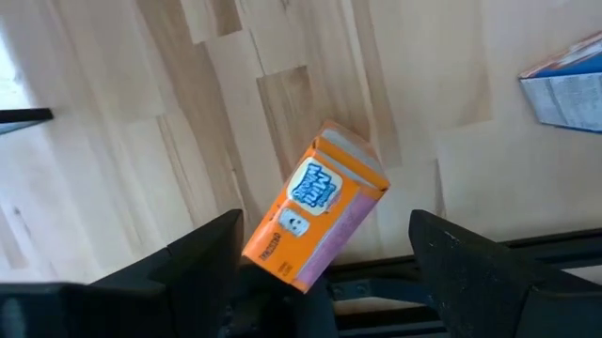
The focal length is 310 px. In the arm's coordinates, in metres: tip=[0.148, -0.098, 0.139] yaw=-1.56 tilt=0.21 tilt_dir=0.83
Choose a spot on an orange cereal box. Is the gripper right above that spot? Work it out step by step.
Orange cereal box: pixel (315, 221)
Spot straight below the gripper: (335, 200)
Error right in the image ≈ -0.009 m
Error up in the image ≈ -0.011 m
Image right, in the arm's axes = (cos(yaw), sin(yaw)) = (cos(-1.56), sin(-1.56)) = (0.011, -1.000)
Image up, in the arm's axes = (-sin(yaw), cos(yaw)) = (1.000, 0.011)
Move = error right × image right + error up × image up = -0.009 × (0.011, -1.000) + (-0.011) × (1.000, 0.011) = (-0.011, 0.009) m
New position = tip + move = (0.148, -0.098) + (-0.011, 0.009) = (0.137, -0.089) m
Length of the move = √((-0.011)² + 0.009²) = 0.014 m
Lined up (within 0.02 m)? 0.014 < 0.02, so yes
